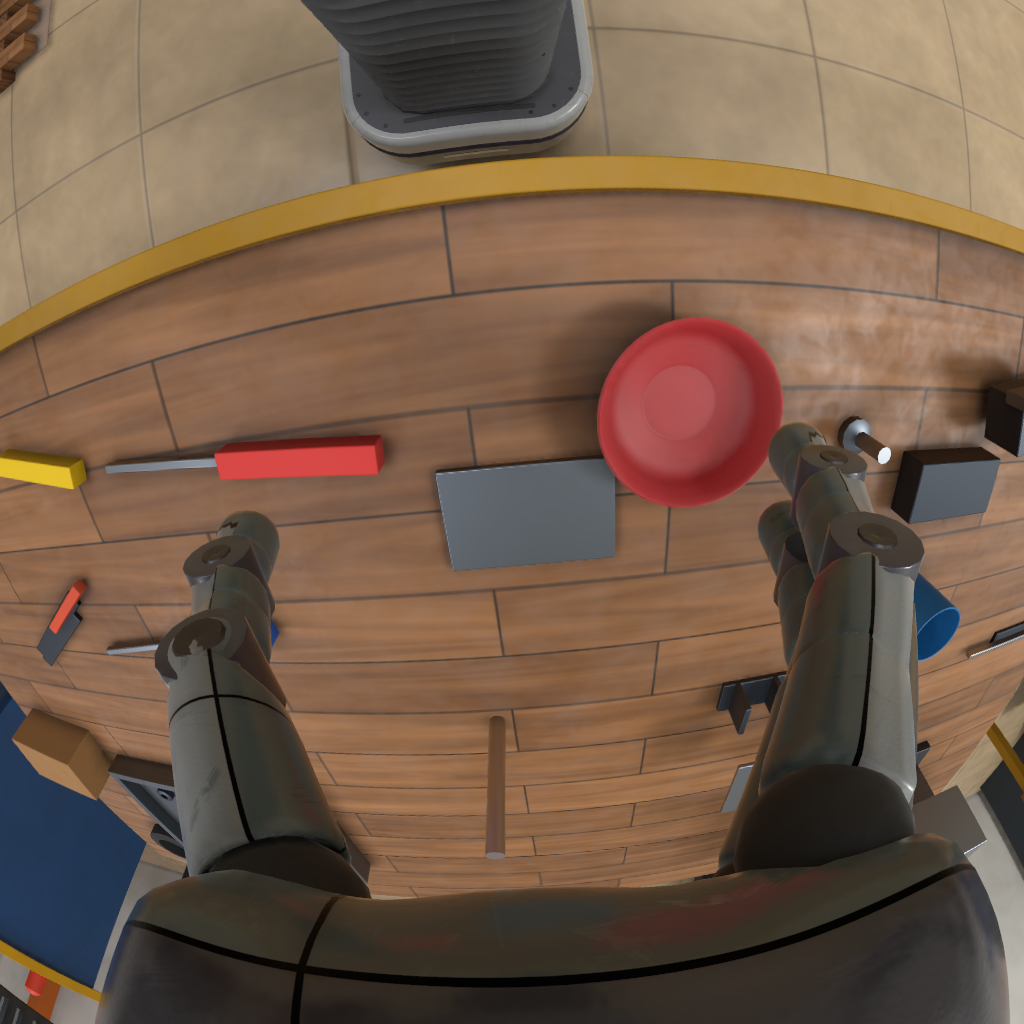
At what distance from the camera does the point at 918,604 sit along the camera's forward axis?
416mm

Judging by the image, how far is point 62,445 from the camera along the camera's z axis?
401 millimetres

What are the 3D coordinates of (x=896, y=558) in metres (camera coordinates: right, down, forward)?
(0.058, 0.007, 0.062)

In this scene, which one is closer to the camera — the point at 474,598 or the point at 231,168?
the point at 474,598

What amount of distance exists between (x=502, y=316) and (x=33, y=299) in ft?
5.770

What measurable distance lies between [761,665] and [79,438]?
815 millimetres

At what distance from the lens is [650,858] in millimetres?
814

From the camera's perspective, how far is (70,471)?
390mm

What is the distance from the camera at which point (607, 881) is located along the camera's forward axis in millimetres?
868

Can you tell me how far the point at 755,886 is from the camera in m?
0.029

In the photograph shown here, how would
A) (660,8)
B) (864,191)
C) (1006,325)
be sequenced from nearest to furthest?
(864,191)
(1006,325)
(660,8)

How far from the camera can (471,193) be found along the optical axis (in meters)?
0.299

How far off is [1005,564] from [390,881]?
126.4 centimetres

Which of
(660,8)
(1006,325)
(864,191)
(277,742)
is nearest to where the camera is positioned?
(277,742)

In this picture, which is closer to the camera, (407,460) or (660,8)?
(407,460)

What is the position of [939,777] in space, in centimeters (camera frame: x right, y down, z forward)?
(101.9, 63.3, 79.6)

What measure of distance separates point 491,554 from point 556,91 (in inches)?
33.37

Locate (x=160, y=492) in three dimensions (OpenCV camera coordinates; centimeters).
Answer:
(-35.5, -2.0, 43.1)

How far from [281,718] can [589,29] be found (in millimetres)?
1387

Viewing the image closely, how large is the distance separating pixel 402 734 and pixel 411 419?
16.15 inches

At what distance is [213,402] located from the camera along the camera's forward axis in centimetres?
39.0

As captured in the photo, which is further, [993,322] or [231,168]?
[231,168]

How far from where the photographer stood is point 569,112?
73.1 cm
